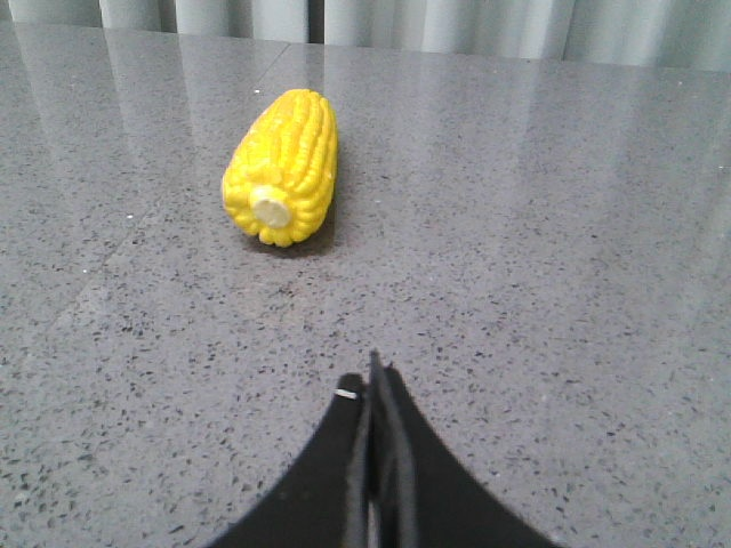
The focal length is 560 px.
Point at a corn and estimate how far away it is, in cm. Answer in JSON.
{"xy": [278, 185], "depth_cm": 24.9}
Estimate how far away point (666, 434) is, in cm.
18.8
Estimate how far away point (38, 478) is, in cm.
16.2
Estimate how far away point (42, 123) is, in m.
0.395
